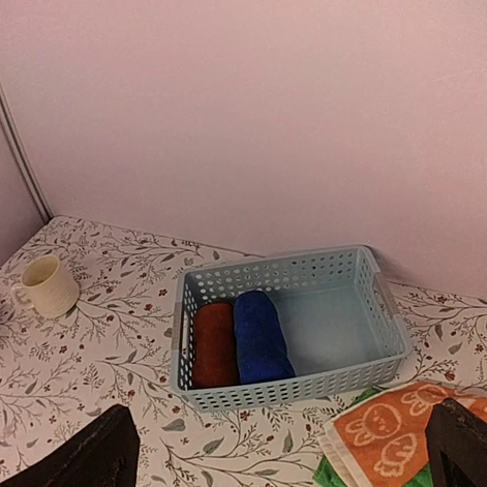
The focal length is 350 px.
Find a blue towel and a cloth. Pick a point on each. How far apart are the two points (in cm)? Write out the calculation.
Blue towel: at (263, 361), depth ≈ 41.6 cm
Cloth: at (373, 444), depth ≈ 35.1 cm
Gap across the image ≈ 15.5 cm
Depth gap = 41.6 − 35.1 = 6.5 cm
Straight-line distance = √(gap across the image² + depth gap²) = √(15.5² + 6.5²) = 16.8 cm
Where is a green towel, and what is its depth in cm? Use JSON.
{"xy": [325, 476], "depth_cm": 34.2}
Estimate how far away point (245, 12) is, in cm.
39.3
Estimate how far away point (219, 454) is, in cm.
38.5
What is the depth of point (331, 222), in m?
0.560
